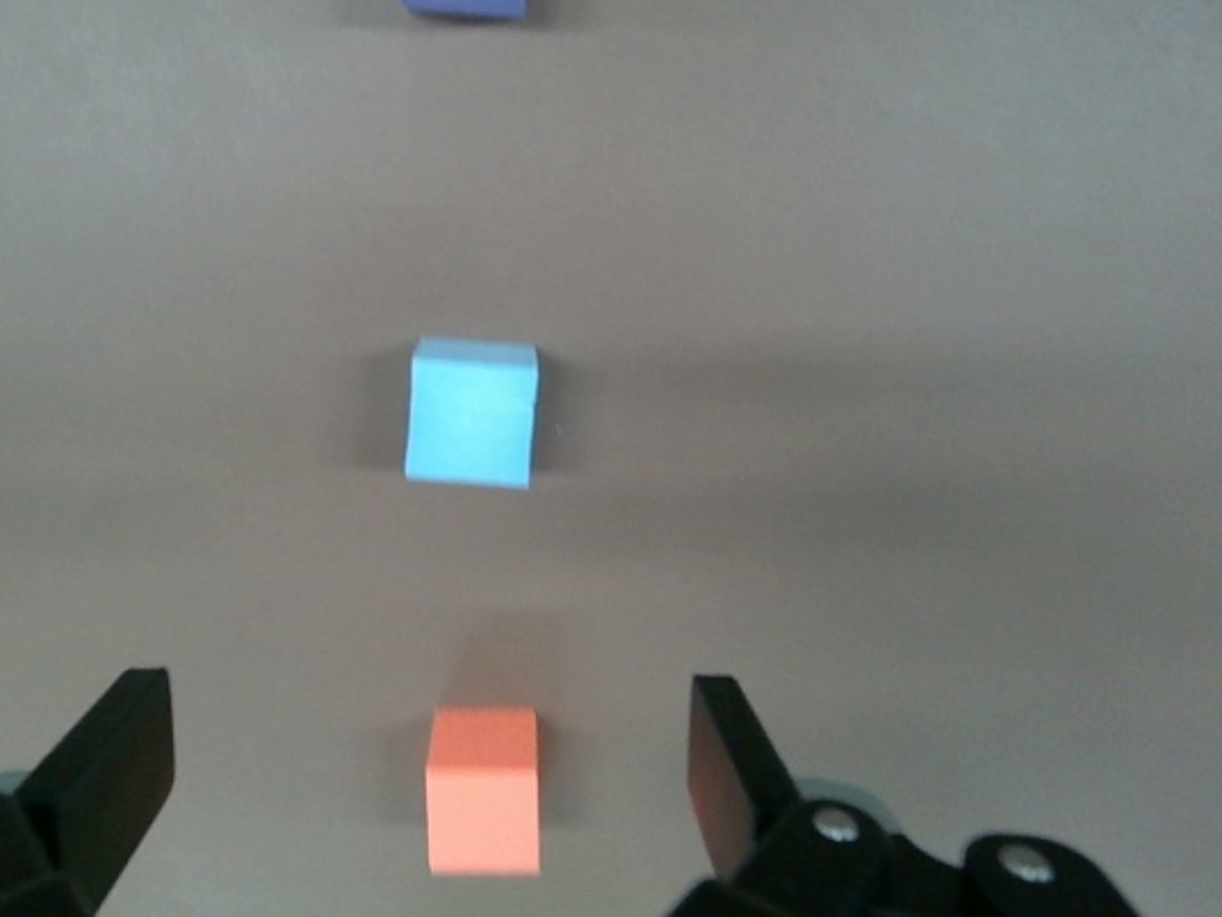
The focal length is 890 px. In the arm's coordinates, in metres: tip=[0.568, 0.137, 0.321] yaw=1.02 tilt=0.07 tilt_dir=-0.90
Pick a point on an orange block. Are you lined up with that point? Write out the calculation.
Orange block: at (486, 792)
Going straight down, the gripper lands at: (484, 395)
Error right in the picture: about -0.001 m
Error up in the picture: about -0.221 m
Picture right, in the arm's axes = (cos(yaw), sin(yaw)) = (cos(1.02), sin(1.02)) = (0.523, 0.852)
Picture up, in the arm's axes = (-sin(yaw), cos(yaw)) = (-0.852, 0.523)
Move = error right * picture right + error up * picture up = -0.001 * (0.523, 0.852) + (-0.221) * (-0.852, 0.523) = (0.188, -0.116) m
Target = tip + move = (0.568, 0.137) + (0.188, -0.116) = (0.756, 0.021) m
Distance to move = sqrt(0.188^2 + (-0.116)^2) = 0.221 m
Lined up (within 0.02 m)? 0.221 >= 0.02, so no
